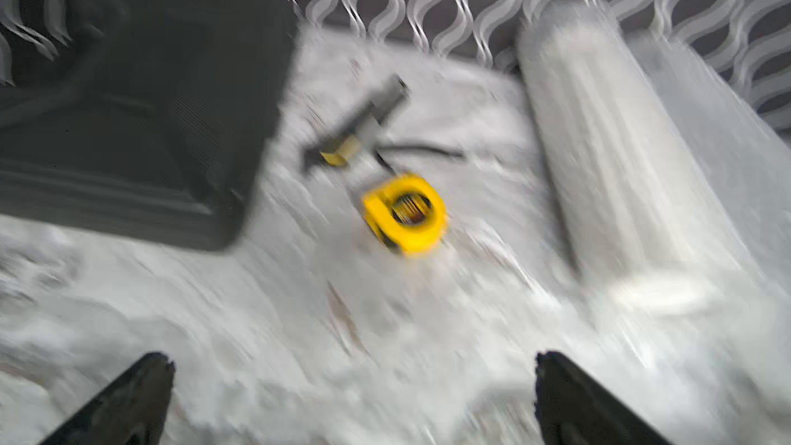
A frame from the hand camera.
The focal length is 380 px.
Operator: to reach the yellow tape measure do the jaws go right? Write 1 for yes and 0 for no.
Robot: 1
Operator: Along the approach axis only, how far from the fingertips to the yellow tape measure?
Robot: 193 mm.
